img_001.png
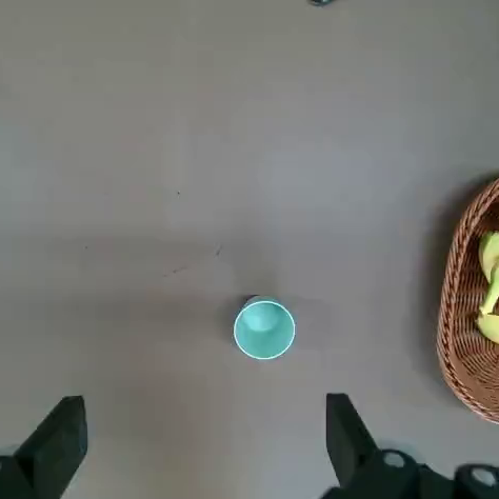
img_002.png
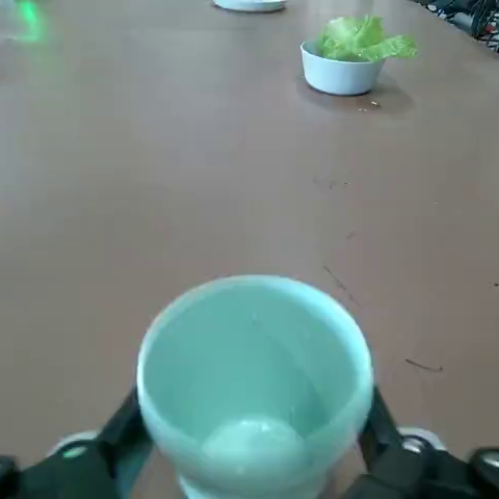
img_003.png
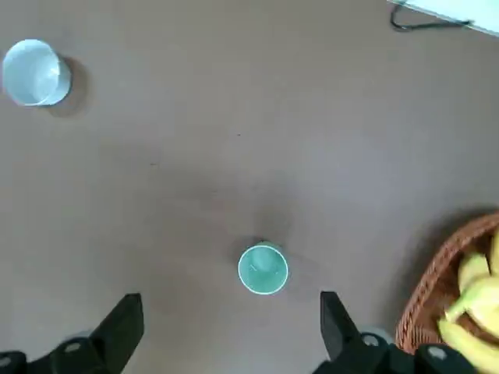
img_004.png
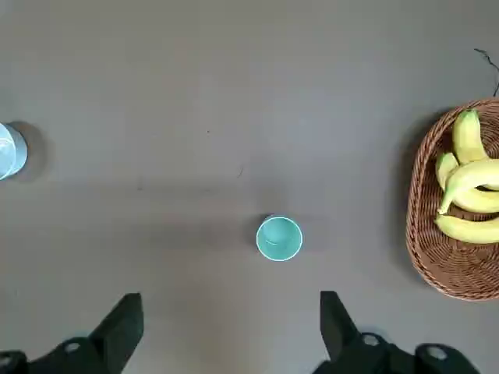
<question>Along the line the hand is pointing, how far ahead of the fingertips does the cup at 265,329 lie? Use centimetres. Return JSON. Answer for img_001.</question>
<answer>{"value_cm": 42.1}</answer>
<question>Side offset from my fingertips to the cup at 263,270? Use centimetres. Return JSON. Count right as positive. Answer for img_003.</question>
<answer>{"right_cm": 3.1}</answer>
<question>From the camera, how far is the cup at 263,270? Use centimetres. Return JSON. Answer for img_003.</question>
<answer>{"value_cm": 52.7}</answer>
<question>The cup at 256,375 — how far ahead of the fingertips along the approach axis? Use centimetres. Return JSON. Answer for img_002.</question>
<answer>{"value_cm": 0.6}</answer>
